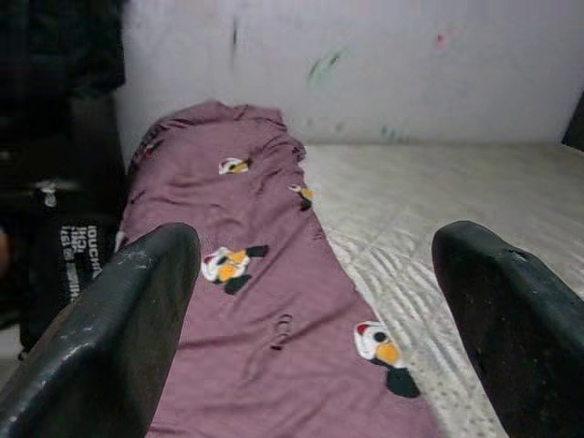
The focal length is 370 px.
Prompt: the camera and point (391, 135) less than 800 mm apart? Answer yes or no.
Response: No.

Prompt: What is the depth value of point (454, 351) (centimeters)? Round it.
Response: Approximately 58 cm.

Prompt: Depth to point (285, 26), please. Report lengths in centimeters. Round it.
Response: Approximately 119 cm.

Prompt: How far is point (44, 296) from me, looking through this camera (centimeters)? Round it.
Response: Approximately 94 cm.

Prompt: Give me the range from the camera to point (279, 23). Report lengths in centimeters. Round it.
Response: Approximately 118 cm.

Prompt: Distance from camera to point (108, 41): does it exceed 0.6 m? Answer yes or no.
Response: Yes.

